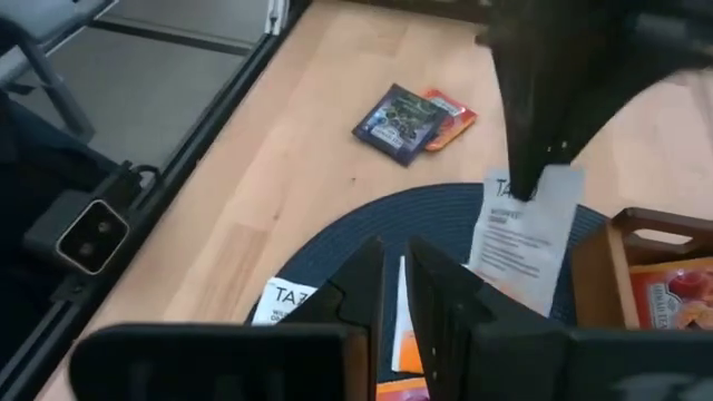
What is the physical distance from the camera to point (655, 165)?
0.34 m

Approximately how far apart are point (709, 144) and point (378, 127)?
1.078ft

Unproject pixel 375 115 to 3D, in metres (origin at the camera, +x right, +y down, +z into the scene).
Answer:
(0.021, -0.081, 0.356)

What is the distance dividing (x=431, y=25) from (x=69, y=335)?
486 millimetres

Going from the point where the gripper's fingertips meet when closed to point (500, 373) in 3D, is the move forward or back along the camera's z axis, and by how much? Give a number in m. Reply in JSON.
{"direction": "back", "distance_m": 0.058}

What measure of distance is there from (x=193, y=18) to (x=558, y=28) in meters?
2.09

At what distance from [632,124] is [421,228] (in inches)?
10.44

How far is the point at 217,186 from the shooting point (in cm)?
31.7

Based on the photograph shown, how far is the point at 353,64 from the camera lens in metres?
0.42

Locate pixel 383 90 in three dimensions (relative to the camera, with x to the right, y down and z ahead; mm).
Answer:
(32, -116, 393)

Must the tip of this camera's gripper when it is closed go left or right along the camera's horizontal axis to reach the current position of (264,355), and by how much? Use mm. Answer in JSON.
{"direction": "left", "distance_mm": 19}

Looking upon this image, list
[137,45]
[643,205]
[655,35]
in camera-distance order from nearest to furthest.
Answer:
1. [655,35]
2. [643,205]
3. [137,45]

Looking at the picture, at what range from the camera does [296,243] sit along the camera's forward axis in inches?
11.27

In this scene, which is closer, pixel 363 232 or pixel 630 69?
pixel 630 69

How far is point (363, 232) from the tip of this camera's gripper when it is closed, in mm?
180

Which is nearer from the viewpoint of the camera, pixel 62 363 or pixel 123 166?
pixel 62 363

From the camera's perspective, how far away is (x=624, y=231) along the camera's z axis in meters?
0.24

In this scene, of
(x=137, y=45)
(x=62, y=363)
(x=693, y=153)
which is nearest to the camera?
(x=62, y=363)

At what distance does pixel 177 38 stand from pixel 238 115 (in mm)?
1676

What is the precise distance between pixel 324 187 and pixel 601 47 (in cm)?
22.3

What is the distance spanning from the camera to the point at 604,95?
142 millimetres

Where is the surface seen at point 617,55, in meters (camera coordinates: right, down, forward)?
(0.099, -0.054, 0.135)

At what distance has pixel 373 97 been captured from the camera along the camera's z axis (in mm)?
385

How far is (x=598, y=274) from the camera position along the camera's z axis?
9.53 inches

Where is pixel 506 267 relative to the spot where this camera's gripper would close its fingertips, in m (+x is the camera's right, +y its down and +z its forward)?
(0.062, 0.015, 0.063)

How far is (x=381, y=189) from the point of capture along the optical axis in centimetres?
31.7
